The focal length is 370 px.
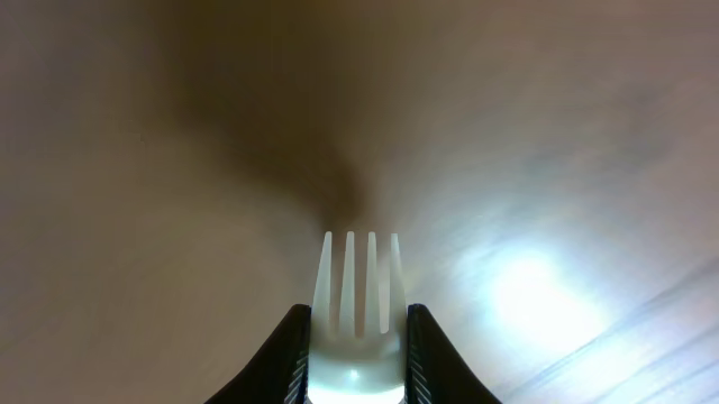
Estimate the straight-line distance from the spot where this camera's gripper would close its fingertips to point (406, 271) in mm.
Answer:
38

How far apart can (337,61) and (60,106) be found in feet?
0.298

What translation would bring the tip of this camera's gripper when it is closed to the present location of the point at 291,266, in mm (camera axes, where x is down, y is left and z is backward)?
(-11, 23, -35)

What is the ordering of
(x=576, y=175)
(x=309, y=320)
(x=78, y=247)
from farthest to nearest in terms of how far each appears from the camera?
(x=78, y=247), (x=576, y=175), (x=309, y=320)

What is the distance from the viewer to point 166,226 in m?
0.128

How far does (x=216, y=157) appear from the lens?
0.387ft

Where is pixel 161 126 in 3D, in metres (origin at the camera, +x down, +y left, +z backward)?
(-0.024, 0.062, -0.116)

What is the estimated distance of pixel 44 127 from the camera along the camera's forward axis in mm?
119

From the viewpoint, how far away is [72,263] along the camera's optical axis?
0.445 ft

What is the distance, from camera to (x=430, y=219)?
0.392ft

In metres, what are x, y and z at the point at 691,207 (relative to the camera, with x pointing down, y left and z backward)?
(0.002, -0.104, -0.113)

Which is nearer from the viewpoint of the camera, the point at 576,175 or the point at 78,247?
the point at 576,175

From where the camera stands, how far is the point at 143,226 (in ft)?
0.421

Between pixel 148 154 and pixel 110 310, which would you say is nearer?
pixel 148 154

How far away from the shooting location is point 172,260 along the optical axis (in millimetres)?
132

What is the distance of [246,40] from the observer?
0.347 feet

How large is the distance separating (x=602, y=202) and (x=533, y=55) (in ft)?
0.169

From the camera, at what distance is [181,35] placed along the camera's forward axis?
0.106 metres

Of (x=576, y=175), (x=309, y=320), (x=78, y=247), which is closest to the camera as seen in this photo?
(x=309, y=320)

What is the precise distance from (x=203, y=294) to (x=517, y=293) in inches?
4.47

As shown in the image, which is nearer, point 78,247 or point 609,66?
point 609,66

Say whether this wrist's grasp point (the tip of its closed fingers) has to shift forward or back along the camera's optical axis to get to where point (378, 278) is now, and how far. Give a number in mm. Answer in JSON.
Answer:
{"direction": "forward", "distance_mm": 29}

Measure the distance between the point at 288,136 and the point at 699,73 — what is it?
11.8 centimetres

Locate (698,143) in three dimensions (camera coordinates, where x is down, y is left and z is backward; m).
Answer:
(-0.017, -0.100, -0.106)

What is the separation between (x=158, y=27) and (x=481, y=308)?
0.138 meters

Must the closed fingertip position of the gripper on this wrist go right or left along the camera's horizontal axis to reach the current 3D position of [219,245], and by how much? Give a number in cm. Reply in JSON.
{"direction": "left", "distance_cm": 4.8}
